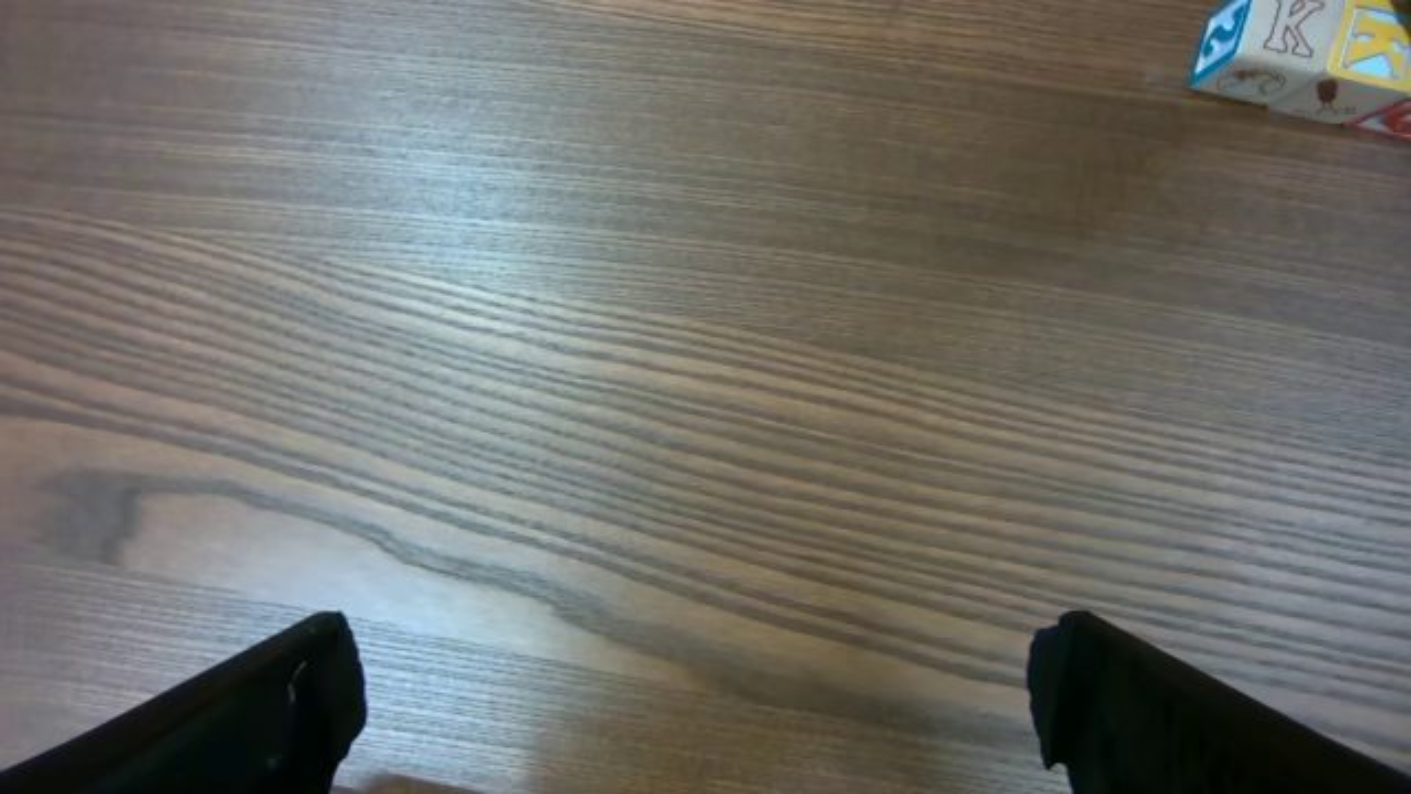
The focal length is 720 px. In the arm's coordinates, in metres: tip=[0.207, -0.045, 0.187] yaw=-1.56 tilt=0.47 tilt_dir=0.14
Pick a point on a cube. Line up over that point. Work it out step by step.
Cube: at (1266, 43)
Spot straight below the gripper: (737, 486)
Offset right in the picture ≈ 0.187 m
Offset up in the picture ≈ 0.162 m
Picture right, in the arm's axes = (cos(yaw), sin(yaw)) = (cos(-1.56), sin(-1.56)) = (0.011, -1.000)
Picture up, in the arm's axes = (-sin(yaw), cos(yaw)) = (1.000, 0.011)
Move = offset right × picture right + offset up × picture up = 0.187 × (0.011, -1.000) + 0.162 × (1.000, 0.011) = (0.164, -0.185) m
Goal = tip + move = (0.207, -0.045) + (0.164, -0.185) = (0.371, -0.230) m
Distance to move = √(0.164² + (-0.185)²) = 0.247 m
Lined up already (within 0.02 m)? 0.247 ≥ 0.02, so no
